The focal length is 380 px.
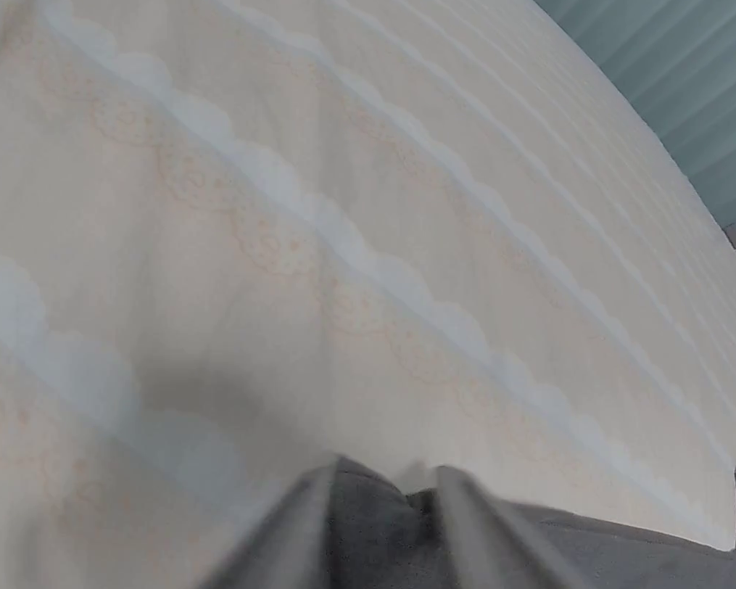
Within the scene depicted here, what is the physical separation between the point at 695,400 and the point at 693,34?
1354mm

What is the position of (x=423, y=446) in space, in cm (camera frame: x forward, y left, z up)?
(10.5, -1.6, -4.4)

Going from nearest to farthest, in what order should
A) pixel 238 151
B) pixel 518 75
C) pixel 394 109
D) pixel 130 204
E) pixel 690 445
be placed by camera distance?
pixel 130 204
pixel 238 151
pixel 394 109
pixel 690 445
pixel 518 75

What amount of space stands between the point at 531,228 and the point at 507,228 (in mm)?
23

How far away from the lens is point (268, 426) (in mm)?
87

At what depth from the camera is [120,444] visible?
0.068m

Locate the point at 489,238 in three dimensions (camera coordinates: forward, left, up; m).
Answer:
(0.161, -0.054, 0.025)

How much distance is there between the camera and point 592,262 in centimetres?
21.1

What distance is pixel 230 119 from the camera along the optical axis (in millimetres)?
115

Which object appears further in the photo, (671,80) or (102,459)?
(671,80)

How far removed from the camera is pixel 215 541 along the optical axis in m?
0.070

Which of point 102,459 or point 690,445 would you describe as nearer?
point 102,459

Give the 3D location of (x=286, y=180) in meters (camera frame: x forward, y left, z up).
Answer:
(0.117, 0.027, 0.037)

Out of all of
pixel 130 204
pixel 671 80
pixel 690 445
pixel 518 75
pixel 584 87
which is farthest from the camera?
pixel 671 80

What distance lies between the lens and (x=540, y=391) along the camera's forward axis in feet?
0.457

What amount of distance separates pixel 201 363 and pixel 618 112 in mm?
809

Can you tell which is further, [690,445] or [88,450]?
[690,445]

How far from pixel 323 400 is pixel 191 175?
73 mm

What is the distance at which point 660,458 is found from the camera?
17.2cm

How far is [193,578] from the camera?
0.211ft

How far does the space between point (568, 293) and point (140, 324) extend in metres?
0.186

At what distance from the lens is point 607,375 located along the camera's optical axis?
17.1 centimetres

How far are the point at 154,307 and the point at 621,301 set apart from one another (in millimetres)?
251
